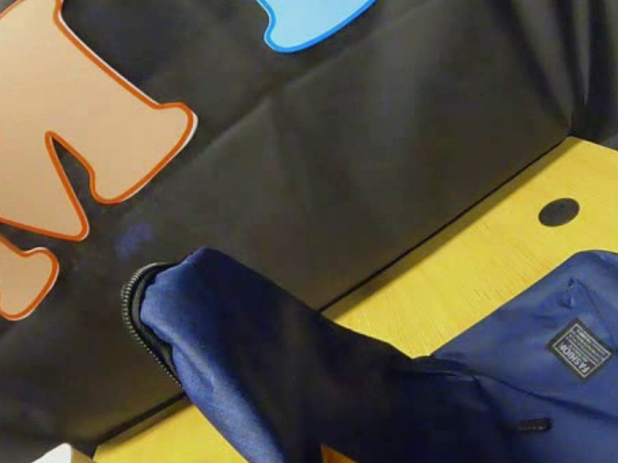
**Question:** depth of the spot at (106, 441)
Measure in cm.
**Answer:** 61.8 cm.

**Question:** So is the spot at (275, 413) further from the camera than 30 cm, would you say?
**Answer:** No.

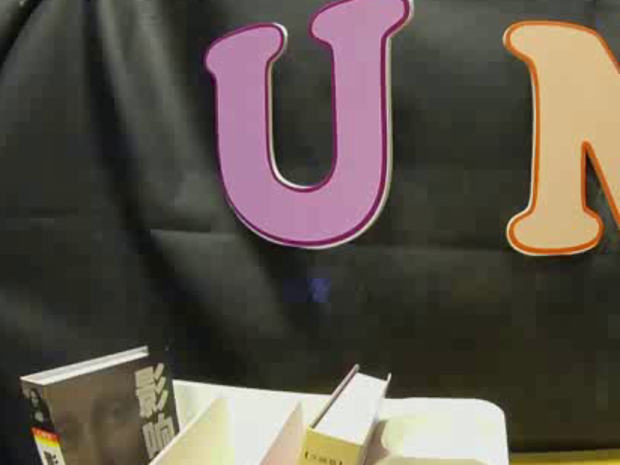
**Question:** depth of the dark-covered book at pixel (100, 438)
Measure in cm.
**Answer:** 31.6 cm.

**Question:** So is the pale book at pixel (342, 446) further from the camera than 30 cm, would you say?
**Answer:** No.

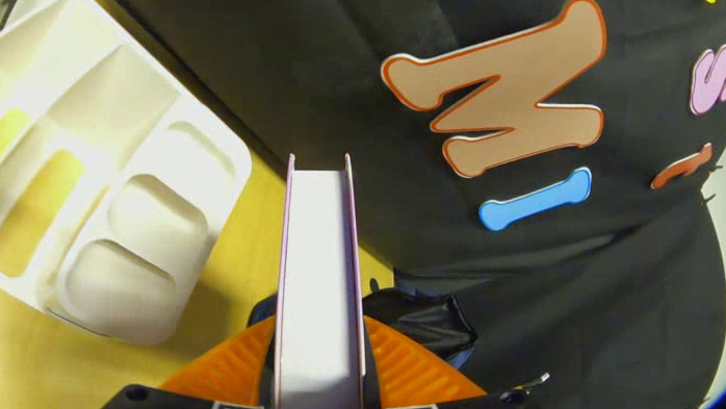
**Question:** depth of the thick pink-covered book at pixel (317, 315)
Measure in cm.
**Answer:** 12.4 cm.

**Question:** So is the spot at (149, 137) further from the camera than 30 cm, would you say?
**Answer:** No.

